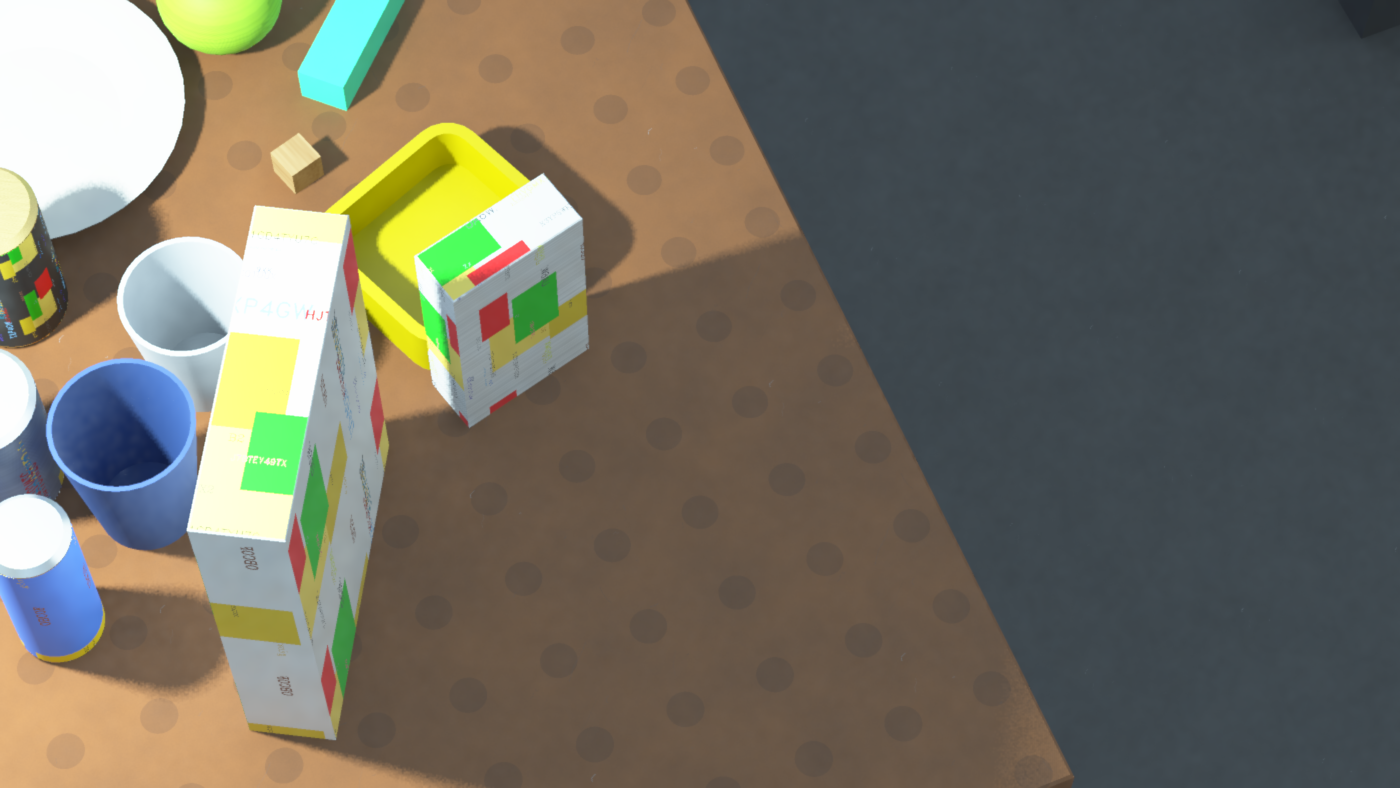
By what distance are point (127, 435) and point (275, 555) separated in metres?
0.322

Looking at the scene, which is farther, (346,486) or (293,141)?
(293,141)

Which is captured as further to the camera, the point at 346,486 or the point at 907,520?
the point at 907,520

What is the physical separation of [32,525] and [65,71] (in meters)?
0.415

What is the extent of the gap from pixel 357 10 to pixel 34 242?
11.61 inches

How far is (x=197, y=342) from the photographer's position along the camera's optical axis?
2.100 meters

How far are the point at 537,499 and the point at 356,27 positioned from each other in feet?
1.164

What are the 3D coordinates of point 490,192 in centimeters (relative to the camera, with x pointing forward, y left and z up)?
(215.3, 13.7, 13.1)

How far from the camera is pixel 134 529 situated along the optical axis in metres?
1.999

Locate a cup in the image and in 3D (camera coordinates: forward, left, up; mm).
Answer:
(127, 447), at (2043, 354, -33)

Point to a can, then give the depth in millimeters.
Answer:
(47, 580), 1899 millimeters

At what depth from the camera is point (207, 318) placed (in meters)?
2.090

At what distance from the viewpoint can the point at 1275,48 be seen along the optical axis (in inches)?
124.95

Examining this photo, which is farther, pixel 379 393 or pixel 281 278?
pixel 379 393

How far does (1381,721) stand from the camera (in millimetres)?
2859

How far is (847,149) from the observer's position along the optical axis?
10.233 ft

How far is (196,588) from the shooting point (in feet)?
6.649

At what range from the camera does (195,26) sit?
7.055 feet

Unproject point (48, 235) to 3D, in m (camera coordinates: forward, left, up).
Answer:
(2.049, 0.404, 0.098)
